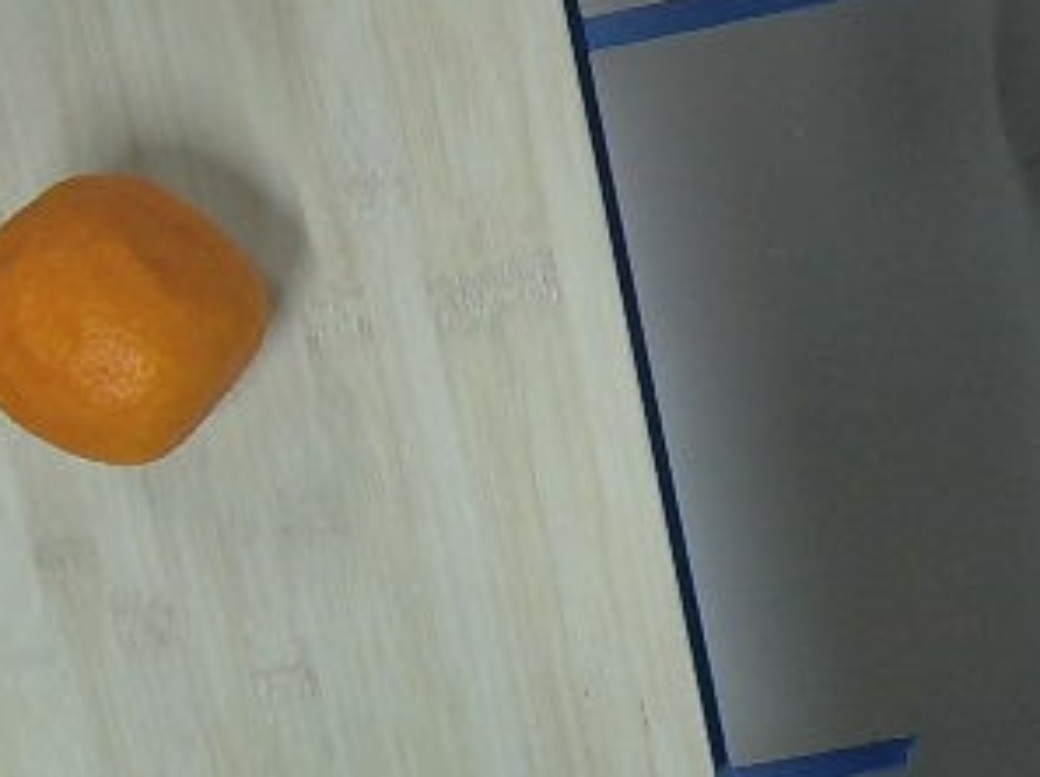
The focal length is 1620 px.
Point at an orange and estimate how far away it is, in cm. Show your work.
Position in the image: (117, 313)
Opposite edges: (0, 227), (213, 404)
Size in pixels = √((213 − 0)² + (404 − 227)²) = 277 px
True size ≈ 7.1 cm
Depth = focal length × true size / size in pixels = 1620 × 7.1 / 277 = 41.5 cm
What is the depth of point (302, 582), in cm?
49.7
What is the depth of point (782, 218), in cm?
48.5
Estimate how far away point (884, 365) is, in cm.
49.4
